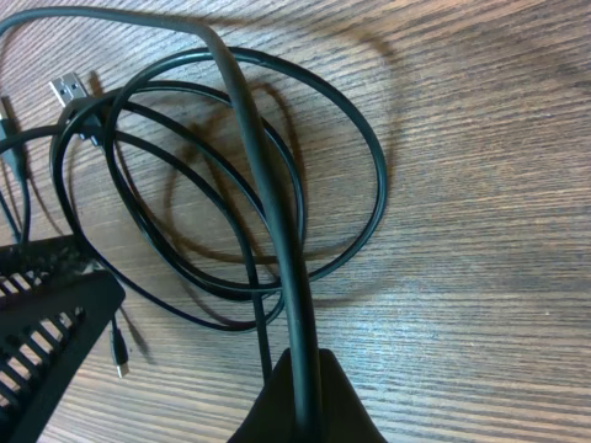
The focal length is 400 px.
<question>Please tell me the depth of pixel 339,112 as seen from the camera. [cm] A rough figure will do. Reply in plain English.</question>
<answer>Pixel 339,112 sits 14 cm from the camera.</answer>
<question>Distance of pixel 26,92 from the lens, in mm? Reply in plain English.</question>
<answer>From the lens, pixel 26,92 is about 224 mm away.</answer>
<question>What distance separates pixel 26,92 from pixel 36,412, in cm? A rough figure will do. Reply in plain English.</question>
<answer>The Euclidean distance from pixel 26,92 to pixel 36,412 measures 17 cm.</answer>
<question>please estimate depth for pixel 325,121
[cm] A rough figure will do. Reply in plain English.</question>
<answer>The estimated depth of pixel 325,121 from the camera is 14 cm.</answer>
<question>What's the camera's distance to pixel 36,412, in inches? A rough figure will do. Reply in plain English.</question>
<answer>The depth of pixel 36,412 is 5 in.</answer>
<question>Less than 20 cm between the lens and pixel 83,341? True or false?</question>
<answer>True.</answer>
